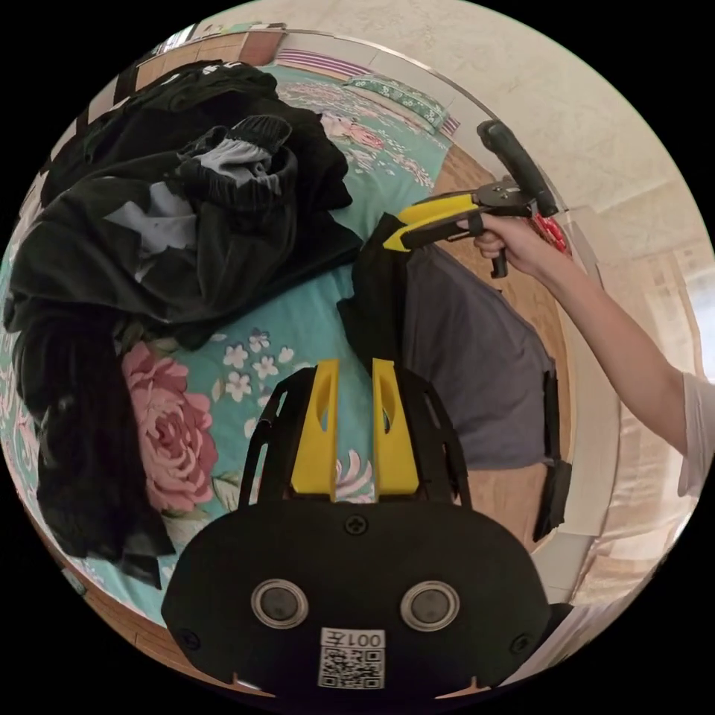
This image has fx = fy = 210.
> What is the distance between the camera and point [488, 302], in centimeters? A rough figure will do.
I'd say 36 cm.
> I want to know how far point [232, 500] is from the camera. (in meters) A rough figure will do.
Around 0.13 m.
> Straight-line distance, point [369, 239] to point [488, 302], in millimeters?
It comes to 282 mm.
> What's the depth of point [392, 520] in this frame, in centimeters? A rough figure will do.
The camera is 5 cm from point [392, 520].
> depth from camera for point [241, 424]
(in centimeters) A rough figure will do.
It's roughly 15 cm from the lens.
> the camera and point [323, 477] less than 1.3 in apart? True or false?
False
